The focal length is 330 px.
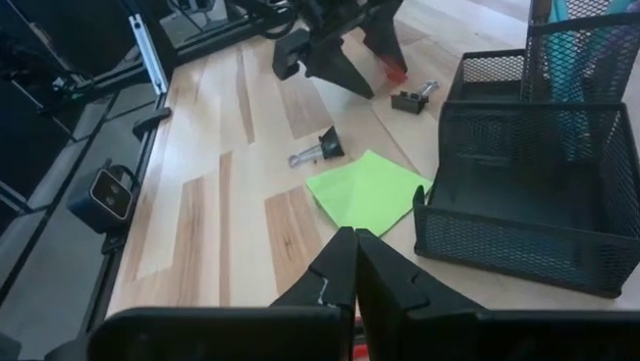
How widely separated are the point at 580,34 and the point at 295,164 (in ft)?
0.770

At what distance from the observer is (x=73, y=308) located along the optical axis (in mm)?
275

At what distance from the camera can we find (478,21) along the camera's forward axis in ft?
1.423

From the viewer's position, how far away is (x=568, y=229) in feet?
0.500

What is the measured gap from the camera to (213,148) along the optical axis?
0.399 metres

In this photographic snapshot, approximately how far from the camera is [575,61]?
19.8 centimetres

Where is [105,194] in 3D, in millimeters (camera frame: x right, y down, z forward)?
(-207, 13, 318)

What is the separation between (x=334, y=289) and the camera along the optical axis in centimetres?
6.4

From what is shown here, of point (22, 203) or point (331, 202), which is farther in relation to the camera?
point (22, 203)

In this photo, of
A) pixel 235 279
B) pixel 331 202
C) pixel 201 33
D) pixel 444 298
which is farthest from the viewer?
pixel 201 33

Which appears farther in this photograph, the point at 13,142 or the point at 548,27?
the point at 13,142

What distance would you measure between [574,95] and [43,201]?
2962mm

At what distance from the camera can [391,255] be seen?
82 millimetres

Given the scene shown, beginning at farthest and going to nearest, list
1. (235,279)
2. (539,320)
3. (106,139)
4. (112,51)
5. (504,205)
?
(112,51) > (106,139) > (235,279) > (504,205) > (539,320)

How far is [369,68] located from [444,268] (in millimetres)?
296

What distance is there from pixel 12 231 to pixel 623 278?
9.510 ft

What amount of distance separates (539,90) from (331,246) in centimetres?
21.4

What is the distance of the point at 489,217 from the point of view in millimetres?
171

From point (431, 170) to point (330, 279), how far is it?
0.731ft

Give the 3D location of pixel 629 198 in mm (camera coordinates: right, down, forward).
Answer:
(156, 9, 163)

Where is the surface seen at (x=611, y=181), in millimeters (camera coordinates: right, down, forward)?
(173, 0, 192)

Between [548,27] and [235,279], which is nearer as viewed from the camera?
[548,27]

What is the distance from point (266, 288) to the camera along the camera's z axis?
23.6 centimetres
